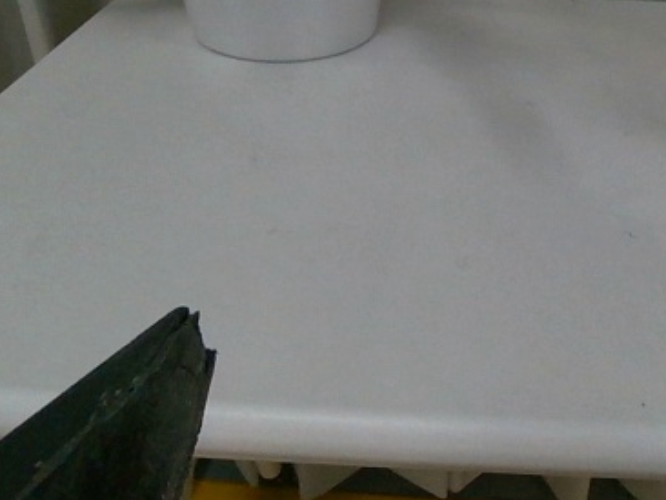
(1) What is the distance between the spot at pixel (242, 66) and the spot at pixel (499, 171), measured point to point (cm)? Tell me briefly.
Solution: Somewhere around 20.9 cm.
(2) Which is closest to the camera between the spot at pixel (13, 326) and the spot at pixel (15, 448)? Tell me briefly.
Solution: Pretty sure it's the spot at pixel (15, 448).
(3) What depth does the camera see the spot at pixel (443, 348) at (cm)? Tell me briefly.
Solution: It's roughly 29.6 cm from the lens.
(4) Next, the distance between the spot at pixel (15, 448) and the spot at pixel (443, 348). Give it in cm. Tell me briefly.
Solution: They're about 23.3 cm apart.
